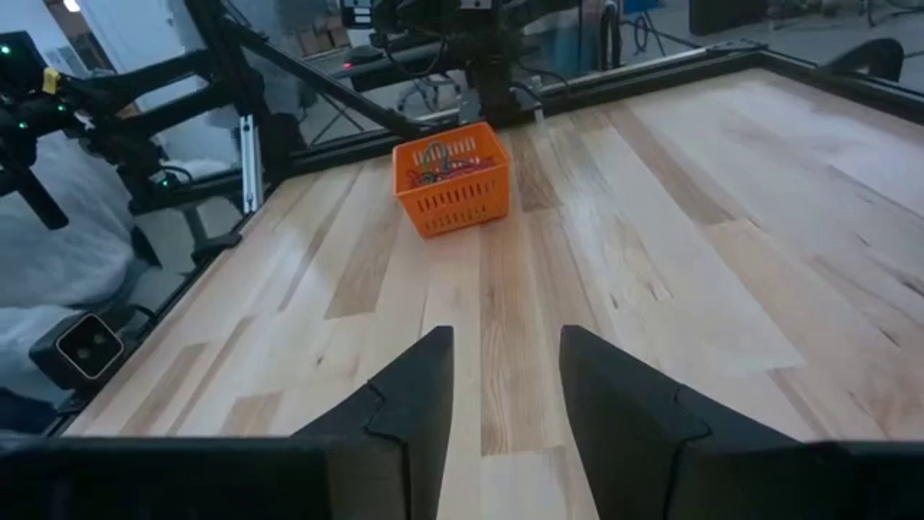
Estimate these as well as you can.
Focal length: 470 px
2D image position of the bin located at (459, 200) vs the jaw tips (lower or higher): Higher.
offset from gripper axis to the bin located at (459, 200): Left 17 millimeters, down 43 millimeters.
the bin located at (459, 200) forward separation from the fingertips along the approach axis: 333 millimeters.
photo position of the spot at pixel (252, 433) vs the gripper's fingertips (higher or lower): Lower.
